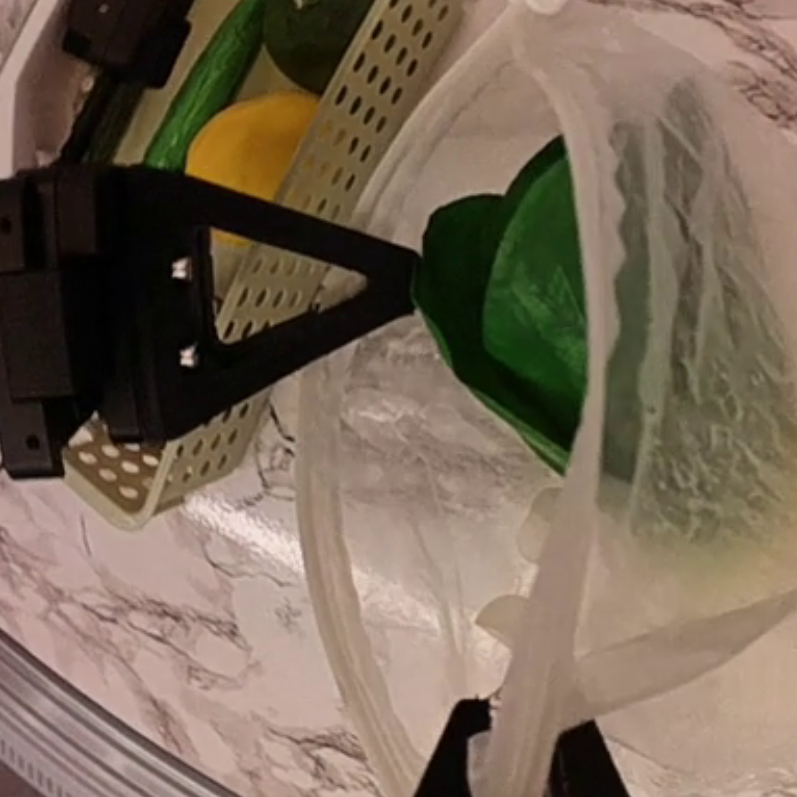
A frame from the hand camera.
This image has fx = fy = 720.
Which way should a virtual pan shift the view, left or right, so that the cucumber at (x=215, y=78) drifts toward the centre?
Left

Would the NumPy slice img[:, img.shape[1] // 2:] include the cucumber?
No

